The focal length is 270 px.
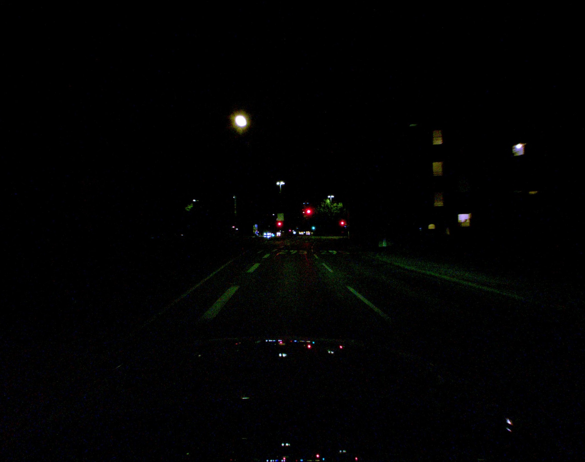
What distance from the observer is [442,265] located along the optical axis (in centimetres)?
1163

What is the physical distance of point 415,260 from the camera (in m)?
13.5

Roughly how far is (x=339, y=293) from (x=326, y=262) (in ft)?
24.3

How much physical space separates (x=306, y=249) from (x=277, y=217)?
127 ft

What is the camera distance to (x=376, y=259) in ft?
51.3

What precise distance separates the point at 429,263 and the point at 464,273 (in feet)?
10.4

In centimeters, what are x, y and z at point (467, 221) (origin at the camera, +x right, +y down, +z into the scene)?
(1564, -84, 2605)

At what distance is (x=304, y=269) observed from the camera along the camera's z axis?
11435mm

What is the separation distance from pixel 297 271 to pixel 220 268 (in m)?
3.35

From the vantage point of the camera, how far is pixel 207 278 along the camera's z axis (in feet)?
29.6

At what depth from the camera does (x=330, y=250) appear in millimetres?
24798

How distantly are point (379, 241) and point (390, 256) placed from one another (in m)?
10.8

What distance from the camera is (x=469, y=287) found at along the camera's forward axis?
787 centimetres

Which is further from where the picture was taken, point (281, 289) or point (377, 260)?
point (377, 260)

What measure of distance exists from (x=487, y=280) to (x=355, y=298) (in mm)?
4255

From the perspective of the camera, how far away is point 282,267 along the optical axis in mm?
12127

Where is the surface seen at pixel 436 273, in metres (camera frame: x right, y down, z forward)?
(4.79, 1.40, 9.59)

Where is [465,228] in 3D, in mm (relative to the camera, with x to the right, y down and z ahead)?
(15248, -263, 25739)

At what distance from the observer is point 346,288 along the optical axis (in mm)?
7519
